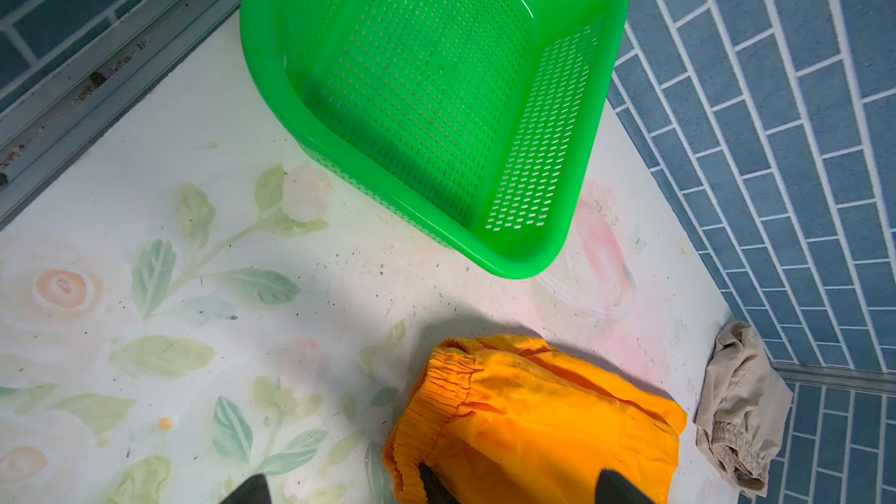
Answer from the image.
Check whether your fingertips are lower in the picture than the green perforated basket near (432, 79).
Yes.

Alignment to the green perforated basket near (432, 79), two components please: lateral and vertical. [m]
I'd say 0.005m to the right and 0.119m up.

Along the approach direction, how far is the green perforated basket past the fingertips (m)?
About 0.335m, forward only.

